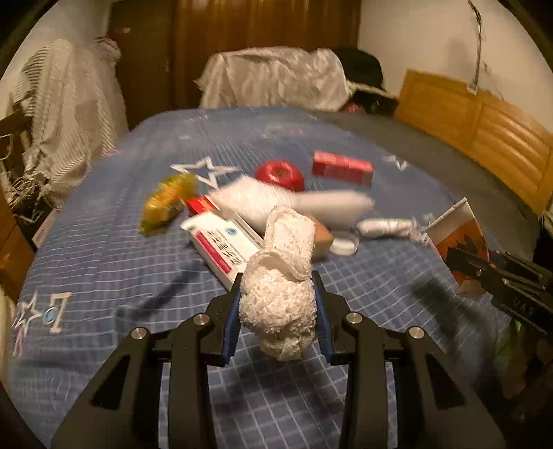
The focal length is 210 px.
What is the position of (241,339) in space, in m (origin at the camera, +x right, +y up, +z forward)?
(-0.030, -0.088, 0.153)

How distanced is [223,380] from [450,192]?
0.68m

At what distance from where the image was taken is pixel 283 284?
95 millimetres

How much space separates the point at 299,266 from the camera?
10.2cm

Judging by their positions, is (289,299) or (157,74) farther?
(157,74)

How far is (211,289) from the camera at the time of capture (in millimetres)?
188

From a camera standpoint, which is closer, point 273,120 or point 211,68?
point 273,120

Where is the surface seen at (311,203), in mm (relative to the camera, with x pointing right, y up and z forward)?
(39, 31, 245)

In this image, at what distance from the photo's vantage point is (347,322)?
0.07 m

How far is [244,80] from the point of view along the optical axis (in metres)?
1.19

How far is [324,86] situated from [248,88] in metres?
0.59

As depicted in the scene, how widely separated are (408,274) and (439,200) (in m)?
0.33

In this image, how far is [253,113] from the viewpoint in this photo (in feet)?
2.90

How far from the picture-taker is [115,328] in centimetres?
13.5

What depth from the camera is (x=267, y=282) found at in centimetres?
9.4

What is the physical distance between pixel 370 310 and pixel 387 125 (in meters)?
1.31

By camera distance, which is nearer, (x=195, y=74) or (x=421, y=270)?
(x=421, y=270)

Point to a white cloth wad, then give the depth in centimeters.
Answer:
(280, 297), 8.8 centimeters
